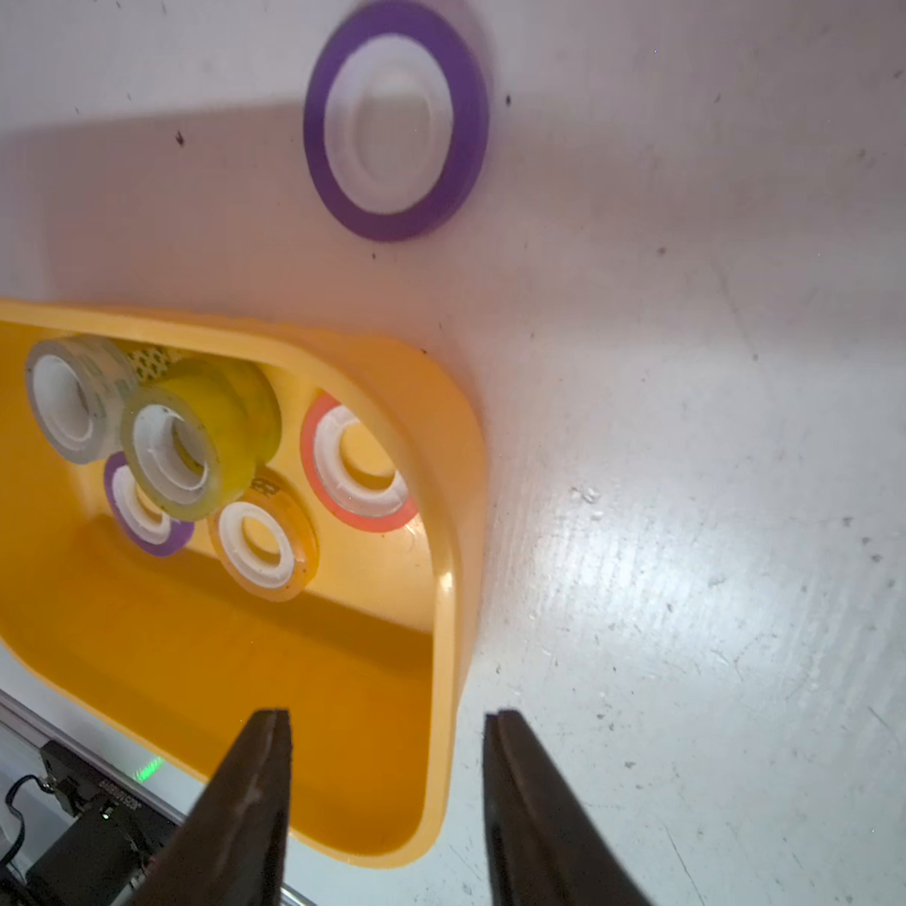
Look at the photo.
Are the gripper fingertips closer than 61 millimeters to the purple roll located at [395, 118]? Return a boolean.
false
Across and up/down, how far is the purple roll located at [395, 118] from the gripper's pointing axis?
left by 3 millimeters, then up by 103 millimeters
